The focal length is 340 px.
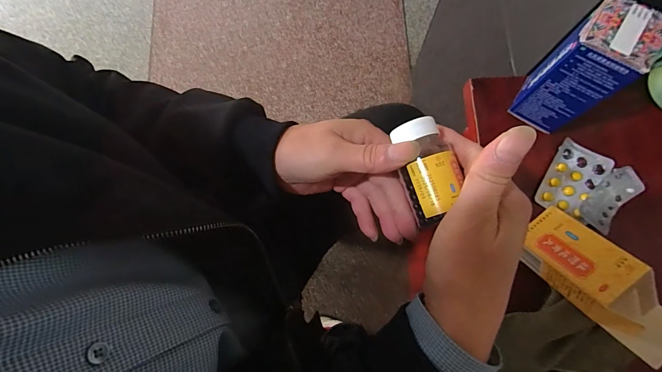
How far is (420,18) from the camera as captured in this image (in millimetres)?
1028

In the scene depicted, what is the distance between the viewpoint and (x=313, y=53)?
1001mm

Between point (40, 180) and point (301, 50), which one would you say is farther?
point (301, 50)

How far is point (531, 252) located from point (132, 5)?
124.6cm

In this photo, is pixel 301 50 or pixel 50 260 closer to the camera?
pixel 50 260

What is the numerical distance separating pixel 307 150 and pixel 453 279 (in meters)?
0.130

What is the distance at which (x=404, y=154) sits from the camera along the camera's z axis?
233 millimetres

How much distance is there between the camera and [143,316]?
0.209 m

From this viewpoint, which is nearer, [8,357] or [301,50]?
[8,357]

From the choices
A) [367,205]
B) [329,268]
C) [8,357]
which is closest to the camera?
[8,357]

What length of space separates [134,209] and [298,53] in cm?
90.1

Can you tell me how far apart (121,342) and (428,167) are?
0.216 metres

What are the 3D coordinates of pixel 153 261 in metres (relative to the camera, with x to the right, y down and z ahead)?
(-0.132, 0.056, 0.252)

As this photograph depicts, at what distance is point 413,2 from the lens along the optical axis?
1.040 metres

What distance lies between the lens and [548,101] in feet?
1.050

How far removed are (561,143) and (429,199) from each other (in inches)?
8.57

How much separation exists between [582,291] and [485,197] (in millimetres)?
149

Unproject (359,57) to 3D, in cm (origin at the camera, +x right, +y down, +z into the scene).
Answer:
(8.4, -38.2, 100.7)

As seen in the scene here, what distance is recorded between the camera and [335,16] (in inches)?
40.52

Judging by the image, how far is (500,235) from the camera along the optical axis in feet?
0.612

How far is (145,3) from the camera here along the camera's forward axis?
1.048 metres

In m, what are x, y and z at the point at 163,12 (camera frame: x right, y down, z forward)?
(-0.513, -0.534, 1.037)

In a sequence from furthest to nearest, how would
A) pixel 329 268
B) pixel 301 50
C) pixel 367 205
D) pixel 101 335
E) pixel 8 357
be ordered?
pixel 301 50
pixel 329 268
pixel 367 205
pixel 101 335
pixel 8 357
